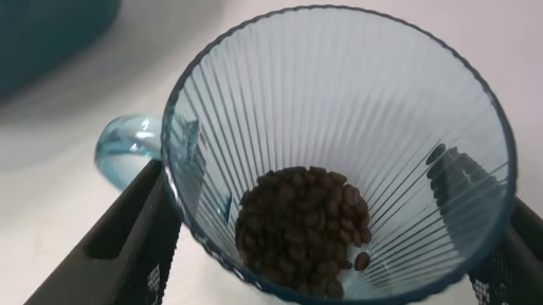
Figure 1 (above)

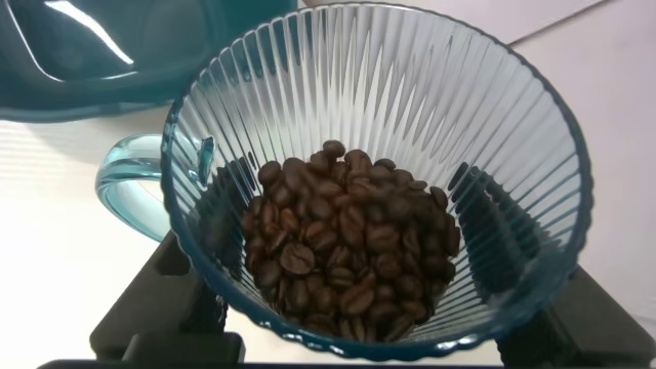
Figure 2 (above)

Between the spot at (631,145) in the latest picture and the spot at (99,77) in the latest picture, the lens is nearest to the spot at (99,77) in the latest picture.
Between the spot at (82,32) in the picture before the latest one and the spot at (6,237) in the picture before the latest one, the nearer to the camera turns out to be the spot at (6,237) in the picture before the latest one.
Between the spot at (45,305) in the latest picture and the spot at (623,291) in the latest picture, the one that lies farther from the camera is the spot at (623,291) in the latest picture.
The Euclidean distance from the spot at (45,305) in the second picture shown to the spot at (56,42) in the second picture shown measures 17.6 cm.
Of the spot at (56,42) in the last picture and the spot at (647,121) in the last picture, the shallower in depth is the spot at (56,42) in the last picture.
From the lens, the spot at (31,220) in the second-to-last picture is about 18.1 cm away.
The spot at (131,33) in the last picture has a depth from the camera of 24.3 cm.
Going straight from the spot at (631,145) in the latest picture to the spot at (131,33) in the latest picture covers 41.7 cm.
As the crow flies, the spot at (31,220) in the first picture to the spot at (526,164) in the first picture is 28.2 cm.
